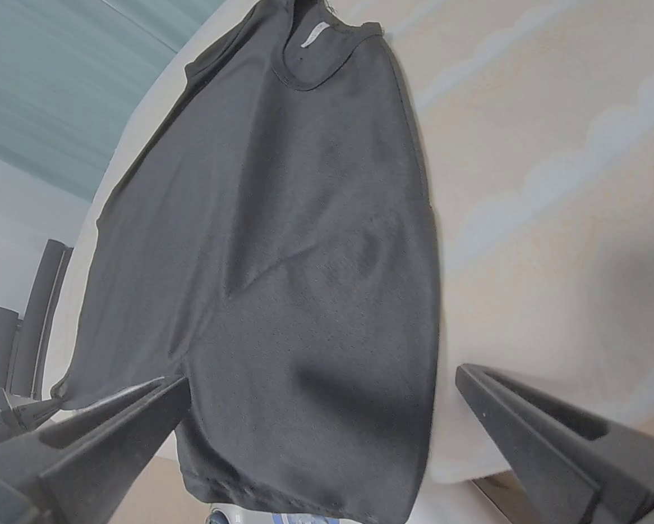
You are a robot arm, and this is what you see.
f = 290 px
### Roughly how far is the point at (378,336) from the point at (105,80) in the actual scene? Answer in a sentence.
The point at (378,336) and the point at (105,80) sit about 2.134 m from each other.

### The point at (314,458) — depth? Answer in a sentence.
The point at (314,458) is at a depth of 0.107 m.

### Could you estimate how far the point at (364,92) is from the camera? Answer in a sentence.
Along the camera's viewing axis, the point at (364,92) is 0.150 m out.

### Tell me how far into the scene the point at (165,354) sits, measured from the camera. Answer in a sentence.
The picture puts the point at (165,354) at a depth of 0.192 m.

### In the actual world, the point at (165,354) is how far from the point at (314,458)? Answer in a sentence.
Measured in 3D, the distance from the point at (165,354) to the point at (314,458) is 0.142 m.

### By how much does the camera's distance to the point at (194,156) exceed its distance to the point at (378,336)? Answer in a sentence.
The extra depth of the point at (194,156) over the point at (378,336) is 0.178 m.

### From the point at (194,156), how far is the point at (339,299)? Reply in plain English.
Straight-line distance, the point at (194,156) to the point at (339,299): 0.256 m.

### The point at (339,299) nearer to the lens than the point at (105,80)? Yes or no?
yes

